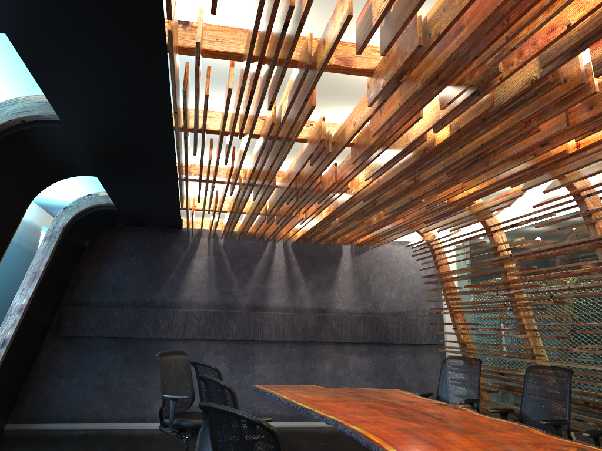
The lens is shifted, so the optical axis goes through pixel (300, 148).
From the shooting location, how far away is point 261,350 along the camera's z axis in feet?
28.0

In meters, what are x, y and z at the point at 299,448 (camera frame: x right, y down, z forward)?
(-0.02, 3.97, 6.82)

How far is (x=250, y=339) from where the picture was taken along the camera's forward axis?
8.54m

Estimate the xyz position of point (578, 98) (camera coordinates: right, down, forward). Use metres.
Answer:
(1.74, -0.31, 3.23)

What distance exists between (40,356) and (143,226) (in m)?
2.43

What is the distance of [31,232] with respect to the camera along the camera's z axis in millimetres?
9463

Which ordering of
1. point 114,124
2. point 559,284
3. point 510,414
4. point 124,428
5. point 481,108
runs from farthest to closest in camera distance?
point 124,428
point 559,284
point 510,414
point 114,124
point 481,108

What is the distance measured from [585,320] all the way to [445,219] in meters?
2.03

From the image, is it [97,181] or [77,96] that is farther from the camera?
[97,181]

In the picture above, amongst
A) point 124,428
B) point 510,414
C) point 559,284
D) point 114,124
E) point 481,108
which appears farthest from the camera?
point 124,428

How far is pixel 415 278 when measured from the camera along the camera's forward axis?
946 centimetres

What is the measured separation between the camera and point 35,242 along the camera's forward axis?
9755 millimetres

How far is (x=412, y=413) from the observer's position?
15.2 ft

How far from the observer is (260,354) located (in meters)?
8.51

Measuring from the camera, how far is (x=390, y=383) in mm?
8780

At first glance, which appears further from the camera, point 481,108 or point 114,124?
point 114,124

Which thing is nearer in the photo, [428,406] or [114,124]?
[114,124]

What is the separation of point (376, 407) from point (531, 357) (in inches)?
89.2

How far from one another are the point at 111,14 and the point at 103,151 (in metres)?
2.42

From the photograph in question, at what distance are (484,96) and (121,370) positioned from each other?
7302 millimetres

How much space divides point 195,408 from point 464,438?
5.63m

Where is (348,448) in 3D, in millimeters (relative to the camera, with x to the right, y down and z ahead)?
(639, 4015, 6876)

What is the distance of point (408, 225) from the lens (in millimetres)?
7204
